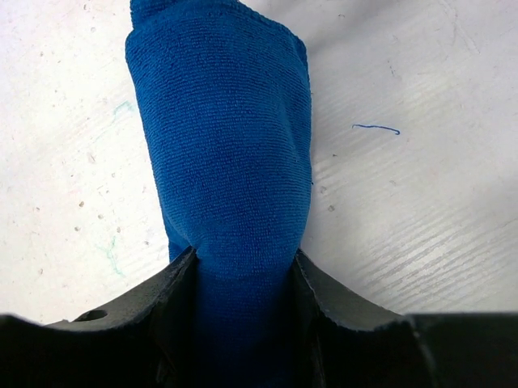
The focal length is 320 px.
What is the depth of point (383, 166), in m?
0.160
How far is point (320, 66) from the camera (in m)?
0.171
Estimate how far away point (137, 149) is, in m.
0.191
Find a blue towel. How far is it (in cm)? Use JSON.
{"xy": [218, 70], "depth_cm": 10.8}
